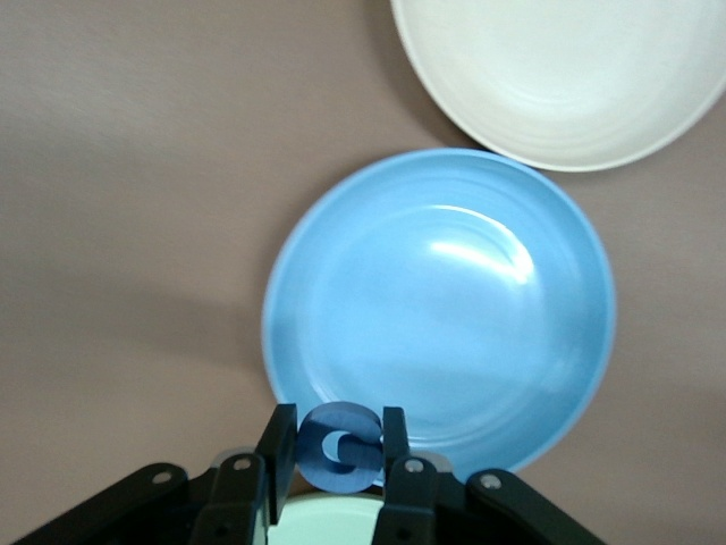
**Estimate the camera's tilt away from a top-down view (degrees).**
about 11°

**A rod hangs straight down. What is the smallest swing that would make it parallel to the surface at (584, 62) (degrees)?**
about 88°

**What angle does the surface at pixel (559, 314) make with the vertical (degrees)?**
about 68°

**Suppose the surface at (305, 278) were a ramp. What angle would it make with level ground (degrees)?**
about 31°

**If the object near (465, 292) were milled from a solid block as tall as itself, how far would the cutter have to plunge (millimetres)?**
about 21 millimetres

